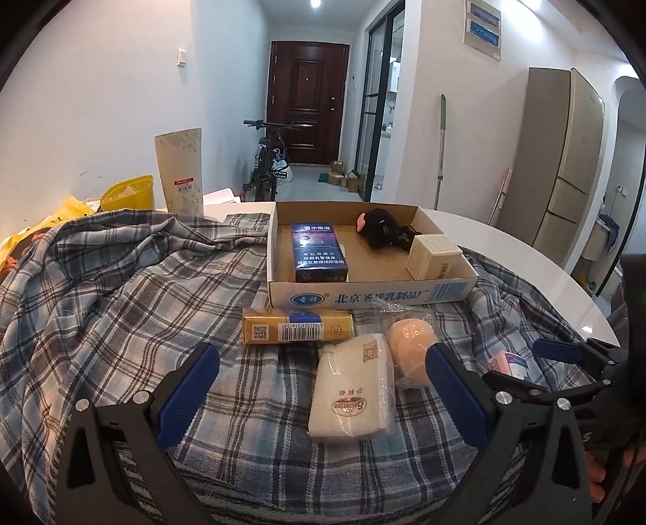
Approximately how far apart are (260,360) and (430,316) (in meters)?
0.177

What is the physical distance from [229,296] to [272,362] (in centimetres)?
11.5

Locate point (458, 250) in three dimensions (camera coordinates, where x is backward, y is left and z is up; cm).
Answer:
(-26.8, -16.4, 2.6)

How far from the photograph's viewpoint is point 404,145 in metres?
1.324

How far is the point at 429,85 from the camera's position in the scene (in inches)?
41.94

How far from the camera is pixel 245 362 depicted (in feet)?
0.568

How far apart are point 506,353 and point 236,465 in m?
0.230

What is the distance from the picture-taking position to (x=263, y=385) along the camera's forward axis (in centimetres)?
15.7

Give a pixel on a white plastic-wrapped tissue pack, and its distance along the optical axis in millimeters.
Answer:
[353, 390], 150 millimeters

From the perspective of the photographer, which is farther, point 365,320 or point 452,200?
point 452,200

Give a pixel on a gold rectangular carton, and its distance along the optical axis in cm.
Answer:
(297, 326), 17.9 cm

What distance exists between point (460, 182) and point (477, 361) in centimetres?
163.4

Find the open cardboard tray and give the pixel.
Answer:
(363,297)

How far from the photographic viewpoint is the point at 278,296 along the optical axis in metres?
0.227

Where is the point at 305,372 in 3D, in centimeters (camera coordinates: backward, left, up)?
(-18.0, 1.3, -7.7)

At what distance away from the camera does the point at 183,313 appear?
0.226 metres

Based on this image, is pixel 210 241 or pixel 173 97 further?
pixel 173 97

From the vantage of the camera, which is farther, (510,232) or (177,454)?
(510,232)

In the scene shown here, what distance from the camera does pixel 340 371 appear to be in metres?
0.166

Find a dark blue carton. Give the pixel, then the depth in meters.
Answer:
(319,253), 0.251 meters

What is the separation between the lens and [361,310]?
0.839 ft
